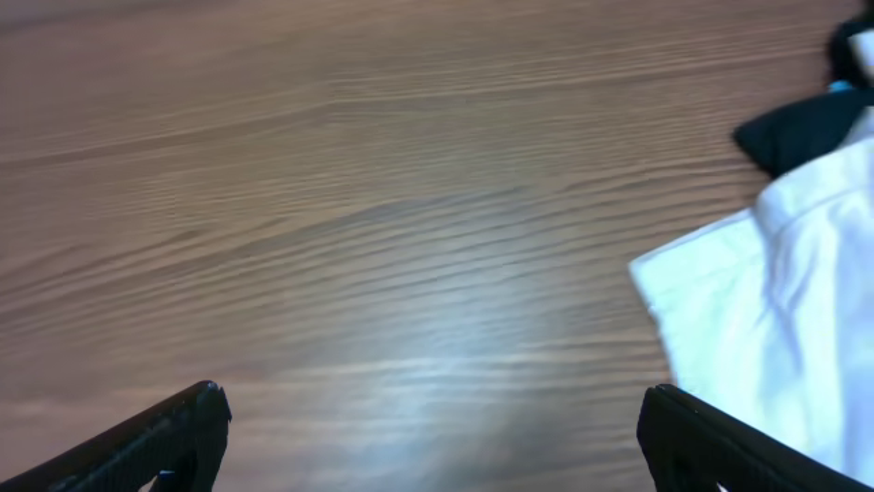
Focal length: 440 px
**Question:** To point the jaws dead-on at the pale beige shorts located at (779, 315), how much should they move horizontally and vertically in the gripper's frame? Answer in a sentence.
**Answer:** Go 8.9 in to the right and 3.6 in down.

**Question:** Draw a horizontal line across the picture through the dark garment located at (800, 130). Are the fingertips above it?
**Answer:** No.

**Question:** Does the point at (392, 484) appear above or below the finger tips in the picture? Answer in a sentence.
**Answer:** In the picture, the point at (392, 484) is below the finger tips.

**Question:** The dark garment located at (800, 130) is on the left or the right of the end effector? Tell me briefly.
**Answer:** Right for the dark garment located at (800, 130).

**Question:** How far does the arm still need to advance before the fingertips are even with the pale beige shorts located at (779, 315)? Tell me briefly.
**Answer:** Roughly 6.8 in.

